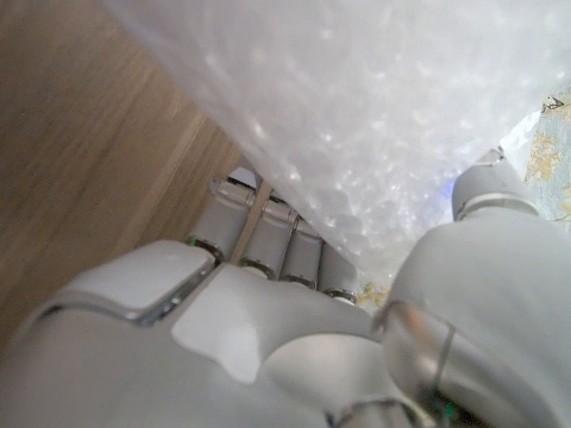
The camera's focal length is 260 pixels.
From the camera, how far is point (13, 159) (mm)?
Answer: 153 millimeters
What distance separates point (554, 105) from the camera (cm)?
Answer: 40.9 centimeters
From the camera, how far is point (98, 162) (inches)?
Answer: 7.2 inches
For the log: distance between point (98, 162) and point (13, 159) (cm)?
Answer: 3.7 centimeters
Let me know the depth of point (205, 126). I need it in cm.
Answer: 25.1 centimeters
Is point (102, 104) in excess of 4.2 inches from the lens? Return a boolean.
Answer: True
